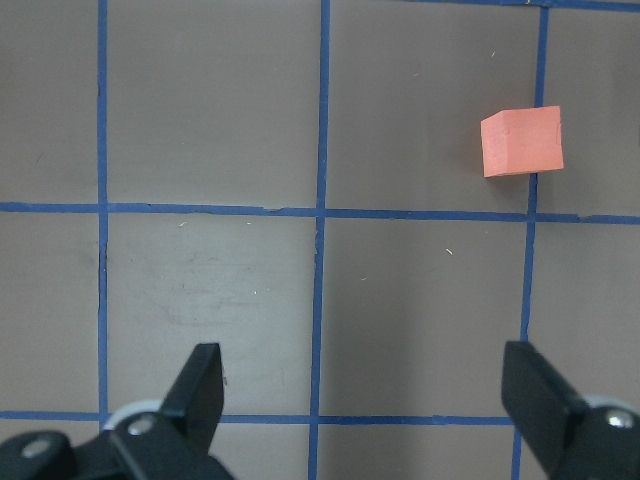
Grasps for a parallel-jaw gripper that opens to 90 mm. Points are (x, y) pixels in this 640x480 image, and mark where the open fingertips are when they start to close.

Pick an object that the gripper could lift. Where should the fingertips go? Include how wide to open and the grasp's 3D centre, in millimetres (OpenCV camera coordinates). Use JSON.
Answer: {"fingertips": [[509, 103], [525, 185]], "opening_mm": 87, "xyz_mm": [199, -98, 491]}

